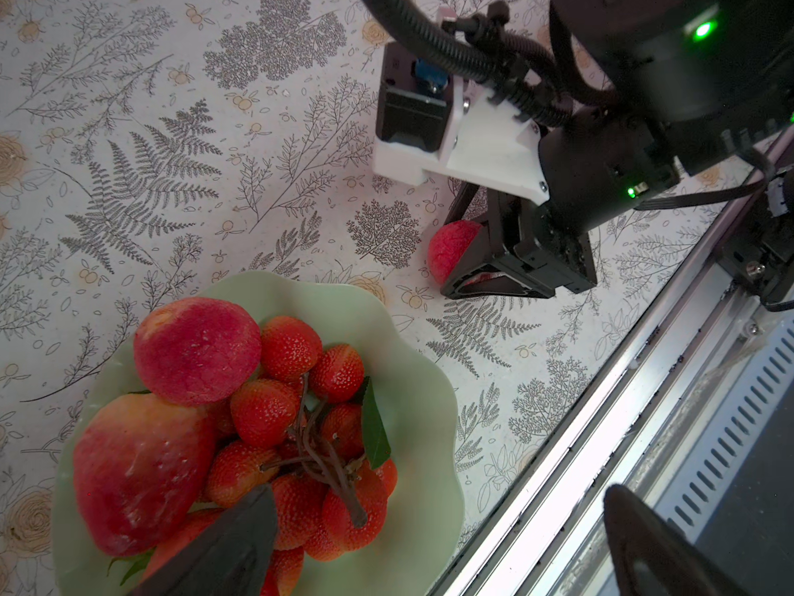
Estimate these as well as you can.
> If the round fruit at pixel (196, 339) and the red strawberry at pixel (337, 375) traded places in a tray, with the red strawberry at pixel (337, 375) moving to where the round fruit at pixel (196, 339) is, which way in the image would the red strawberry at pixel (337, 375) move, left or right?
left
> If a laser pointer's dot moved from the round fruit at pixel (196, 339) to the red strawberry at pixel (337, 375) on a screen displaying this picture, would it travel left or right?
right
